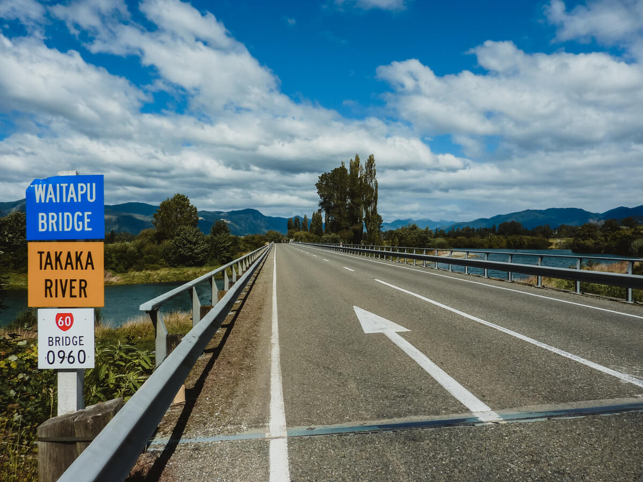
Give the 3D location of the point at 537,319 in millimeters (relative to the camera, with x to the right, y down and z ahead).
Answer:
(4445, 1614, 7488)

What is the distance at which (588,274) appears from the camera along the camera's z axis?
10523mm

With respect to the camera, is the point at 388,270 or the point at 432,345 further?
the point at 388,270

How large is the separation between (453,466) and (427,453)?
213 millimetres

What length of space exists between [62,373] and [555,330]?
23.8 feet

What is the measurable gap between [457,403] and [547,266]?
11.1 metres

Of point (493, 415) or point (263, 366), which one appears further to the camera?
point (263, 366)

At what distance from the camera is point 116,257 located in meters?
67.9

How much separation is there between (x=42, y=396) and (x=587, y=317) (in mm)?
9524

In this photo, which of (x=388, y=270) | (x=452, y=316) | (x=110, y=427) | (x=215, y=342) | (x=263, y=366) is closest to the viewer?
(x=110, y=427)

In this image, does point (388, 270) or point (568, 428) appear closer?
point (568, 428)

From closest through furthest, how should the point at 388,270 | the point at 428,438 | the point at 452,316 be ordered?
the point at 428,438, the point at 452,316, the point at 388,270

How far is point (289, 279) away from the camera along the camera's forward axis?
16.8 metres

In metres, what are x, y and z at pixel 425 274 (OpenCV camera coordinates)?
(5.03, 1.61, 17.56)

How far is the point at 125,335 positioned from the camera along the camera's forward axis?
11211 millimetres

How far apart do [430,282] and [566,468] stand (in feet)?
39.1

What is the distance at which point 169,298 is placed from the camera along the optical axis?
392cm

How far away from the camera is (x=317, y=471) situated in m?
2.58

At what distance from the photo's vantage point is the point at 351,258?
33.3m

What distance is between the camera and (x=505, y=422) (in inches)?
125

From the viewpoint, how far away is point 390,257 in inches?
1337

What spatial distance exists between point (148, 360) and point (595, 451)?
19.1 feet

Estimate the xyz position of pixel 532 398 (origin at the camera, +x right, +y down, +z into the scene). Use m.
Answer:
(2.14, 1.59, 3.69)
